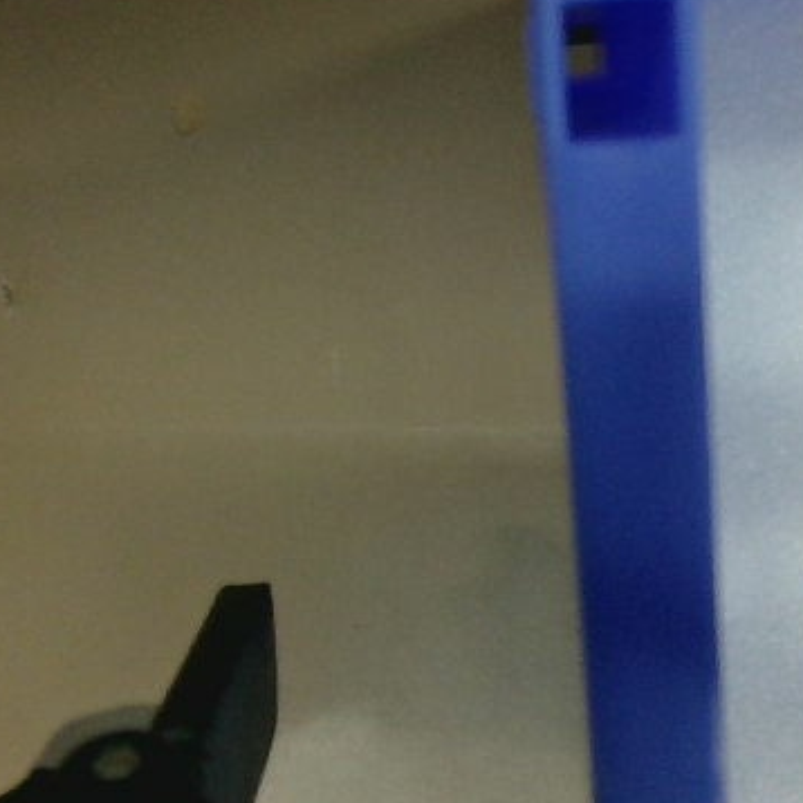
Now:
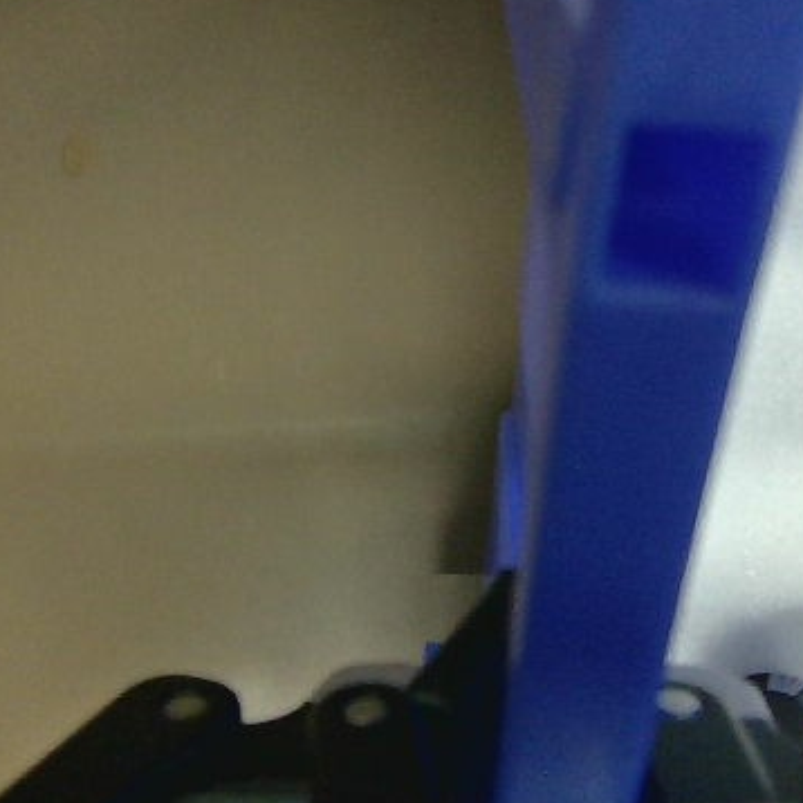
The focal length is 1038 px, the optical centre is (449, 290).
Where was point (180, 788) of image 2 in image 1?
on the gripper
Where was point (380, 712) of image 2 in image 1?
on the gripper
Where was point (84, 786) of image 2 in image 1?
on the gripper
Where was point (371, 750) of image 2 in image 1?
on the gripper
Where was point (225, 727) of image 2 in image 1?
on the gripper
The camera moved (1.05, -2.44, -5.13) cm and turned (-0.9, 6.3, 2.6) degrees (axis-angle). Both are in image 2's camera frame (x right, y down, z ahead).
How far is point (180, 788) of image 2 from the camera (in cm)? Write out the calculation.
Same point in image 1: it moves with the camera, so can't triangulate
Depth by eye ≈ 10.2 cm
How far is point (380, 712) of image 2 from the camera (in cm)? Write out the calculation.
Same point in image 1: it moves with the camera, so can't triangulate
Depth by eye ≈ 11.2 cm
